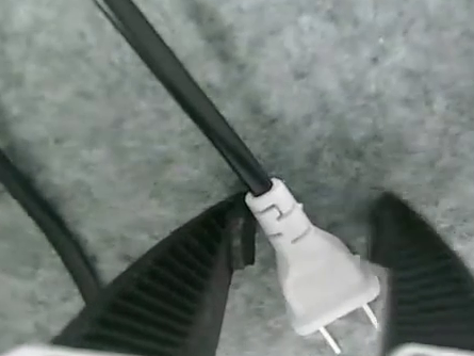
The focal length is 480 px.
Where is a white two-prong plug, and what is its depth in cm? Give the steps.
Pixel: (327, 282)
Endpoints: (262, 195), (343, 315)
Apparent size = √((343 - 262)² + (315 - 195)²) = 145 px
Real size ≈ 3.4 cm
Distance from the camera = focal length × real size / apparent size = 480 × 3.4 / 145 = 11.3 cm
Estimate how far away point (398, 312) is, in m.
0.088
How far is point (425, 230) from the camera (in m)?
0.108
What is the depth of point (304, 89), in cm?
11.0
